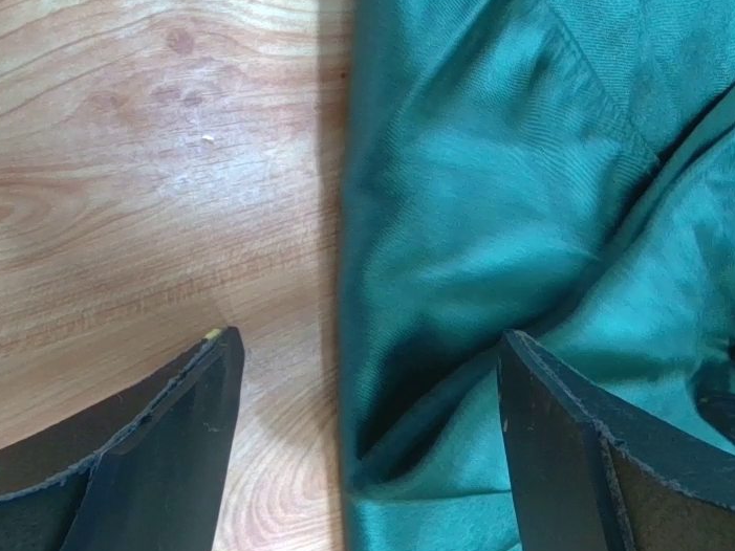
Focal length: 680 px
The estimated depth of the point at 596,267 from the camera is 0.216 metres.
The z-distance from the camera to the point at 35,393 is 0.134 metres.
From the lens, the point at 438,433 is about 0.189 metres away.
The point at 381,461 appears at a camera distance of 0.185 metres.
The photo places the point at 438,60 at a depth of 0.164 metres.
